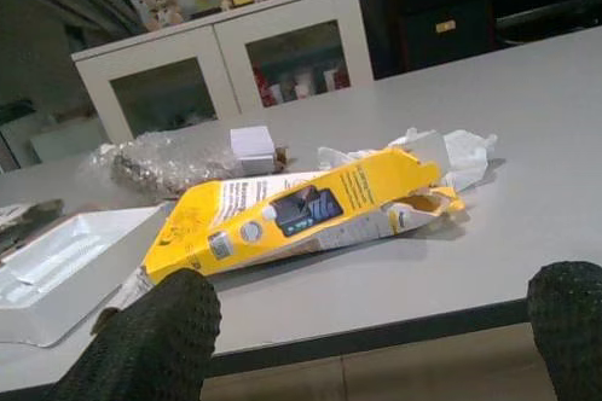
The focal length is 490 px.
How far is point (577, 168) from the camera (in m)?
0.373
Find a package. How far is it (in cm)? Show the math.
Location: (226, 225)
Edge pixels: (154, 240), (437, 180)
Span in the image = sqrt((437 - 154)^2 + (240 - 180)^2) = 289 px
True span ≈ 20.6 cm
Depth = focal length * true span / span in the image = 490 * 20.6 / 289 = 34.9 cm
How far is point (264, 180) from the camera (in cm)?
40.3
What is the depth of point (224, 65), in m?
1.252
